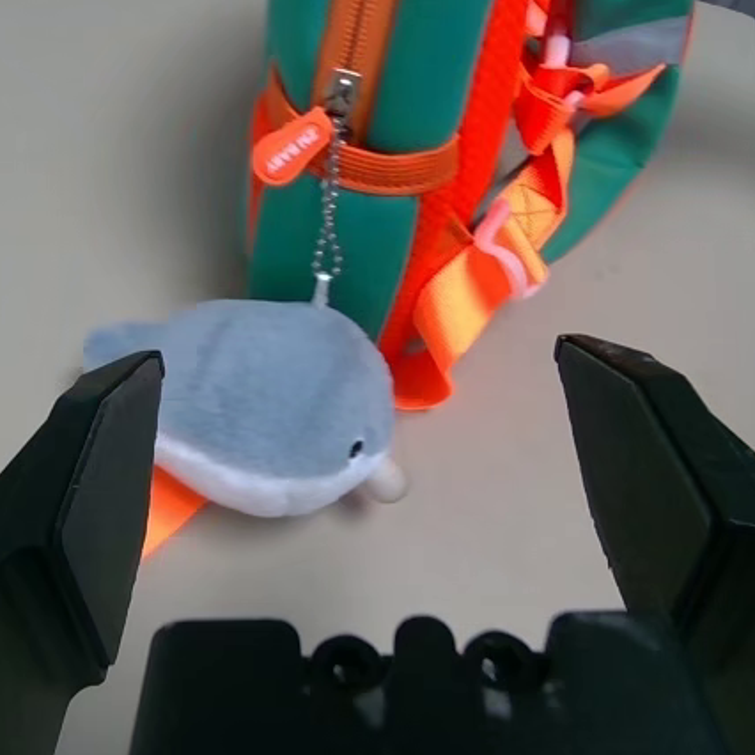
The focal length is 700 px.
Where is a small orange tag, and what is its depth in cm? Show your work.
Position in the image: (291, 146)
Edge pixels: (254, 173), (333, 125)
Size in pixels = sqrt((333 - 254)^2 + (173 - 125)^2) = 92 px
Real size ≈ 2.6 cm
Depth = focal length * real size / size in pixels = 700 * 2.6 / 92 = 19.8 cm
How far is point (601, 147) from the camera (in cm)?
26.7
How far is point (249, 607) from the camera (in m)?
0.208
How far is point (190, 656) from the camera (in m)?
0.065
